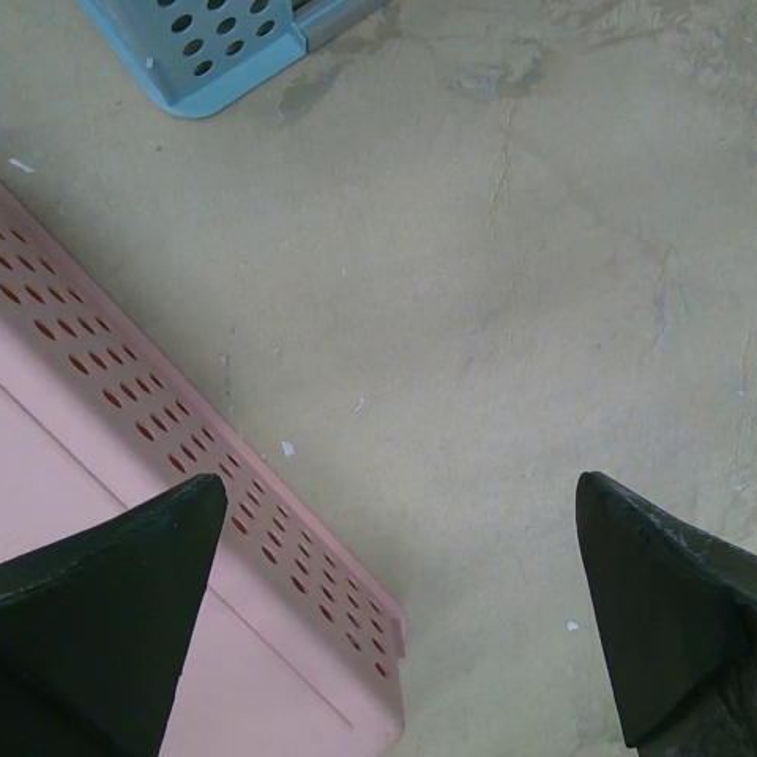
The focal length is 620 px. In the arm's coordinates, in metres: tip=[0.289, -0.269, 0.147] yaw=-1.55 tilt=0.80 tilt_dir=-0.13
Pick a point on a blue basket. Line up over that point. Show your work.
Blue basket: pixel (197, 54)
Going straight down, the gripper lands at: (365, 426)
Error right in the picture ~ -0.065 m
Error up in the picture ~ 0.144 m
Picture right, in the arm's axes = (cos(yaw), sin(yaw)) = (cos(-1.55), sin(-1.55)) = (0.021, -1.000)
Picture up, in the arm's axes = (-sin(yaw), cos(yaw)) = (1.000, 0.021)
Move = error right * picture right + error up * picture up = -0.065 * (0.021, -1.000) + 0.144 * (1.000, 0.021) = (0.143, 0.068) m
New position = tip + move = (0.289, -0.269) + (0.143, 0.068) = (0.432, -0.201) m
Distance to move = sqrt(0.143**2 + 0.068**2) = 0.158 m
Already lined up (within 0.02 m)? 0.158 >= 0.02, so no
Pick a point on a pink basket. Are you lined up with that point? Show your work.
Pink basket: pixel (54, 413)
Going straight down, the gripper lands at: (365, 426)
Error right in the picture ~ -0.095 m
Error up in the picture ~ 0.015 m
Picture right, in the arm's axes = (cos(yaw), sin(yaw)) = (cos(-1.55), sin(-1.55)) = (0.021, -1.000)
Picture up, in the arm's axes = (-sin(yaw), cos(yaw)) = (1.000, 0.021)
Move = error right * picture right + error up * picture up = -0.095 * (0.021, -1.000) + 0.015 * (1.000, 0.021) = (0.013, 0.095) m
New position = tip + move = (0.289, -0.269) + (0.013, 0.095) = (0.302, -0.174) m
Distance to move = sqrt(0.013**2 + 0.095**2) = 0.096 m
Lined up (within 0.02 m)? 0.096 >= 0.02, so no
